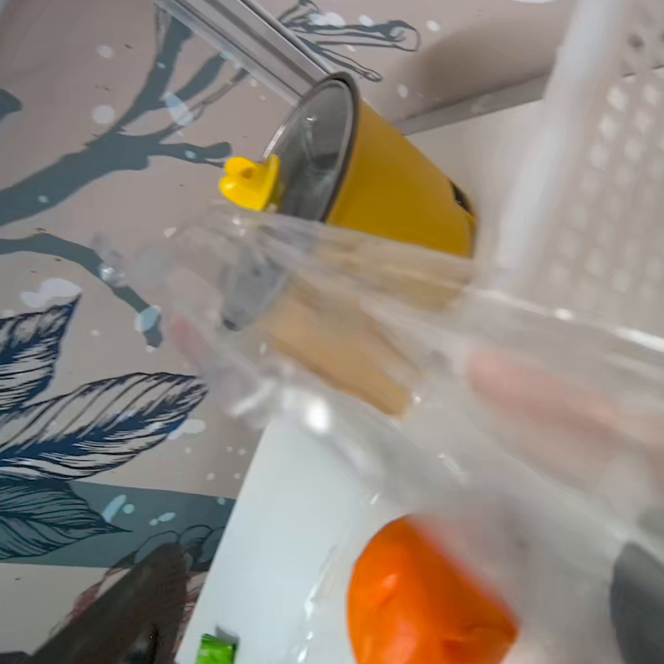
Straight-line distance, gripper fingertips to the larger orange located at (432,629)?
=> Approximately 9.9cm
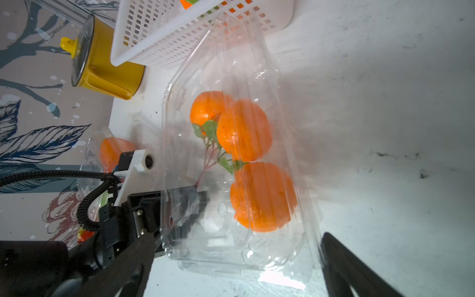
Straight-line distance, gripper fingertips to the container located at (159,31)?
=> Approximately 23.3cm
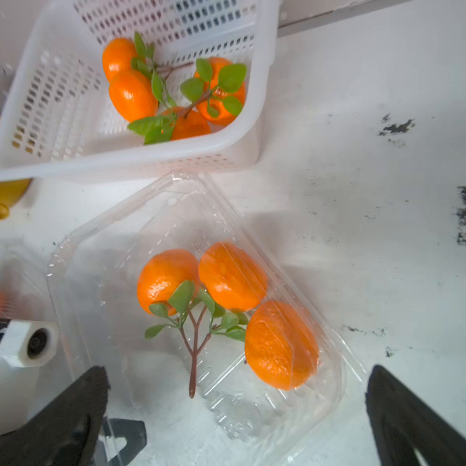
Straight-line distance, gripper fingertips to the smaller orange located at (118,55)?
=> Approximately 39.1cm
